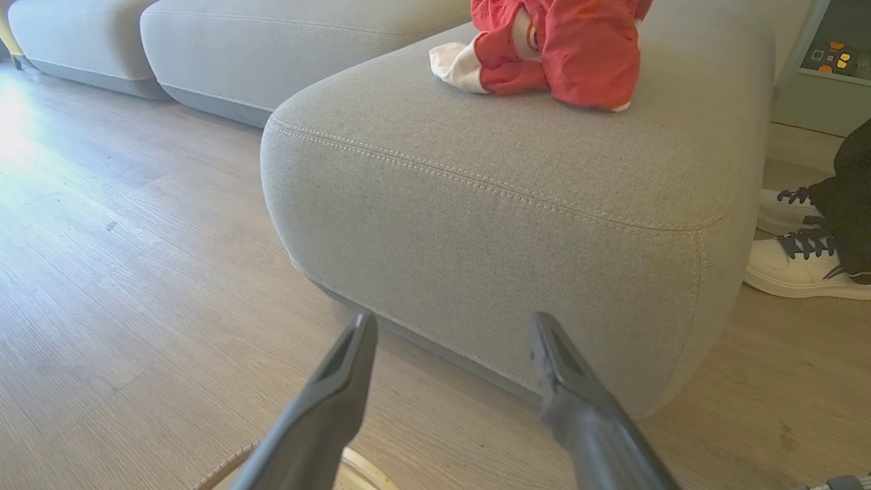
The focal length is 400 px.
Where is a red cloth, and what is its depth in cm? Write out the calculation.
Position in the image: (586, 37)
Edges: (477, 54), (639, 54)
Span in the image = 639 - 477 = 162 px
Real span ≈ 15.1 cm
Distance = focal length × real span / span in the image = 400 × 15.1 / 162 = 37.3 cm
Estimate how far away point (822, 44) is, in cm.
119.2
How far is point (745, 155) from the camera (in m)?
0.37
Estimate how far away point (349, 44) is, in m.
0.82
